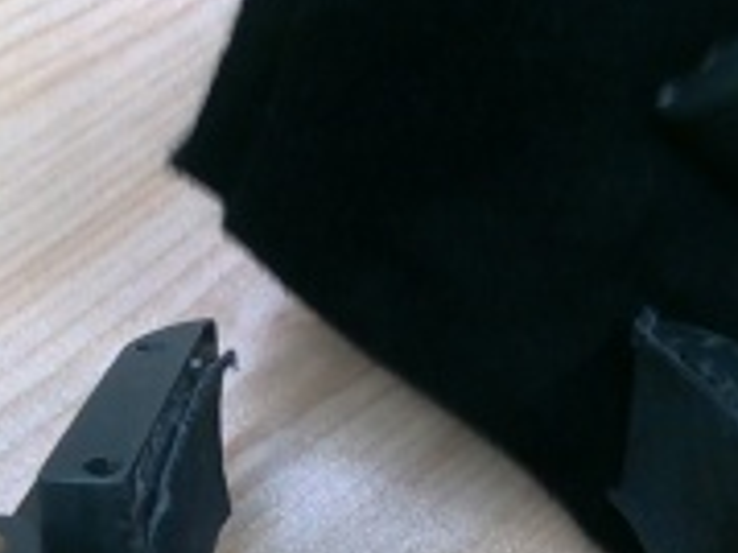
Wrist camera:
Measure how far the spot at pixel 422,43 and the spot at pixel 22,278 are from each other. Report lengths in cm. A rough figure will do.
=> Around 7 cm
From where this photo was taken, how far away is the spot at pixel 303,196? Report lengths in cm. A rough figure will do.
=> Around 11 cm
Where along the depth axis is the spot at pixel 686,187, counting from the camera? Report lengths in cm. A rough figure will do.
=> Around 11 cm
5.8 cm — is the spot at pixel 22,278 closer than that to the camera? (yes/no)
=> No
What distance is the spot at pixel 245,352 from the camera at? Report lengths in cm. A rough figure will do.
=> Around 12 cm
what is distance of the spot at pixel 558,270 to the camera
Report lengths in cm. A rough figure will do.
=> Around 11 cm
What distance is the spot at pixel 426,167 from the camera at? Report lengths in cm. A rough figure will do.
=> Around 11 cm
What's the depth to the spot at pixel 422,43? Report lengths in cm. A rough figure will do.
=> Around 10 cm
